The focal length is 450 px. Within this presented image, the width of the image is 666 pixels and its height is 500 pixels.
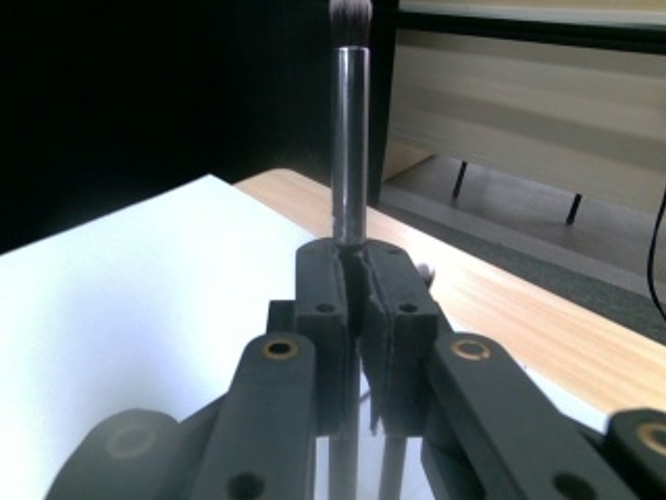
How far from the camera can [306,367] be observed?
63 millimetres

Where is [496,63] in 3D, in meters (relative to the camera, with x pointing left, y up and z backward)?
(-0.461, 0.528, -1.301)

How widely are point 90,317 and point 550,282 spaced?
1336mm

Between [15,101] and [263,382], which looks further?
[15,101]

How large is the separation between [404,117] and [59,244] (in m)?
1.379

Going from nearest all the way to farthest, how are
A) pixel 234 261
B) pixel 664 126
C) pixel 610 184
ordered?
pixel 234 261, pixel 664 126, pixel 610 184

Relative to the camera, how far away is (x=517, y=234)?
62.48 inches

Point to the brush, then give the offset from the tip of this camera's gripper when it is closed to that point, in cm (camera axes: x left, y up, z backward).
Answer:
(348, 146), offset (0.0, 2.4, 3.3)

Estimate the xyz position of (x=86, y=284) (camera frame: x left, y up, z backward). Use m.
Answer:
(0.207, -0.029, -0.367)

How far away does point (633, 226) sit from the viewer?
1589 mm

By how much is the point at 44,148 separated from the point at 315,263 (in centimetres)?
72.0

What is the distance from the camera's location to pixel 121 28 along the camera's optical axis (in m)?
0.669

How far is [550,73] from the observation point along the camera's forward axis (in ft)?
3.974

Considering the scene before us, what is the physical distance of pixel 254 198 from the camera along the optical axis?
1.707 ft

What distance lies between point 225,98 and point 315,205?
0.469 meters

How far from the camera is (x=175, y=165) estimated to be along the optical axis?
2.709 ft

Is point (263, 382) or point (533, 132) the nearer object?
point (263, 382)

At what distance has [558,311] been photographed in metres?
0.348
